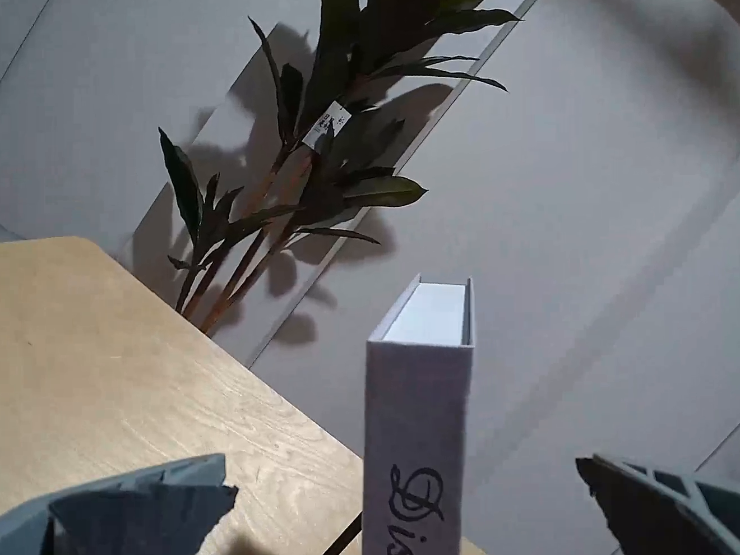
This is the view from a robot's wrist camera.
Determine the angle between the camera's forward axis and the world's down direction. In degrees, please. 78 deg.
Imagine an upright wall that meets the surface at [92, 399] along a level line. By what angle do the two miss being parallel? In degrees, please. 90 deg.
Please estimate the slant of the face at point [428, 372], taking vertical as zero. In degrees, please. 3 deg.
